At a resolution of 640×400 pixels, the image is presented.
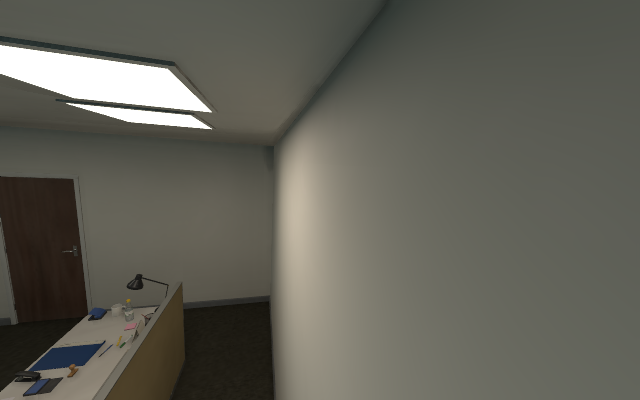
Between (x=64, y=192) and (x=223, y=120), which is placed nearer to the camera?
(x=223, y=120)

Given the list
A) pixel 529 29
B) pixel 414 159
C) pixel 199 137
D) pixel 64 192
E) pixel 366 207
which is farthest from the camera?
pixel 64 192

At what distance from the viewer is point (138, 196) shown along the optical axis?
318.6cm

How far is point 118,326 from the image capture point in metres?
2.156

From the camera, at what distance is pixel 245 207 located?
3.563 metres

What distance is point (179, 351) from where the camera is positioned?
244.7cm

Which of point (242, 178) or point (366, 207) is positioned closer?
point (366, 207)

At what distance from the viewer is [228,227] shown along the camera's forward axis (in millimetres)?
3550

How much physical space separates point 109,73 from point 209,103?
34.0 cm

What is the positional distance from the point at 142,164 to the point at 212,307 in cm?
238.4

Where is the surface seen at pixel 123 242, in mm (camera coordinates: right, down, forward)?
(-2791, 604, 3234)

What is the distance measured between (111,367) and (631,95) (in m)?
2.734

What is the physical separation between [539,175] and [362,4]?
0.342 metres

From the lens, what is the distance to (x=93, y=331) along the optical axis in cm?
207.9

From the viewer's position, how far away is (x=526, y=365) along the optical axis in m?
0.149

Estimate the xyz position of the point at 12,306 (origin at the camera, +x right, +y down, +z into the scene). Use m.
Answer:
(-4.095, 1.418, 3.032)

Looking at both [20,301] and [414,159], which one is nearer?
[414,159]

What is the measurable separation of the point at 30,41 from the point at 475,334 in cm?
95.6

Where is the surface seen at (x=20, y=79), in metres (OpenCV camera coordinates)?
(-1.000, -0.403, 0.761)

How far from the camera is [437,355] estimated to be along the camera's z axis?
22.4cm

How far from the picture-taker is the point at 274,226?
118.04 inches

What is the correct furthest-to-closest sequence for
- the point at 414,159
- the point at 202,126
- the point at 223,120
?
1. the point at 202,126
2. the point at 223,120
3. the point at 414,159

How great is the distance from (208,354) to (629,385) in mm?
3550
